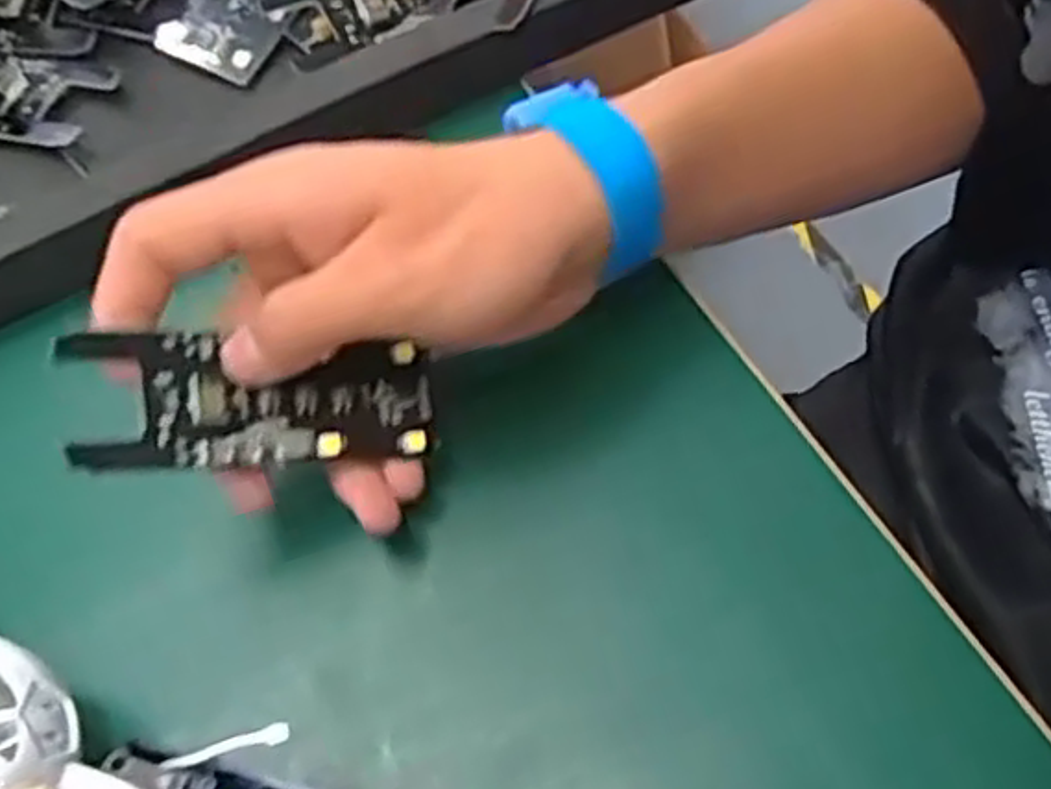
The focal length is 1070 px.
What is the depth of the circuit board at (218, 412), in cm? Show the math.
Endpoints: (56, 359), (428, 359)
Physical size ≈ 10.6 cm
Size in pixels = 428 - 56 = 372 px
Depth = focal length · physical size / size in pixels = 1070 · 10.6 / 372 = 30.5 cm
